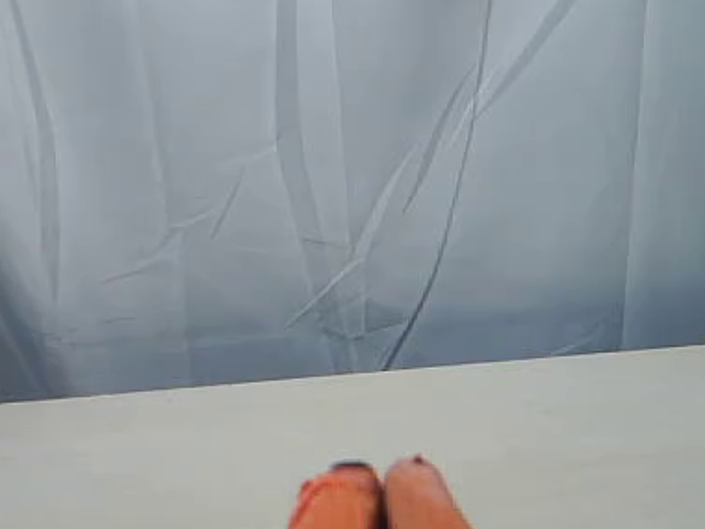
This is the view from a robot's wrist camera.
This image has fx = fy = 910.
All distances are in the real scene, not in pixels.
(1) Straight-line distance, the point at [203, 119] to the point at [279, 134]? Tell me briefly.
Solution: roughly 2.2 inches
(2) Taking the point at [238, 457] as the closer one, how much farther is the point at [179, 223]? Answer in a sentence.
Solution: The point at [179, 223] is farther by 5.2 inches.
(3) Please give distance of the point at [151, 418] from the point at [362, 13]. Tell me briefly.
Solution: About 12.2 inches apart.
(4) For this image, is the point at [164, 193] less than 60 inches away from the camera?
Solution: Yes
(5) 20 inches — is the point at [203, 119] closer than that to the camera?
Solution: No
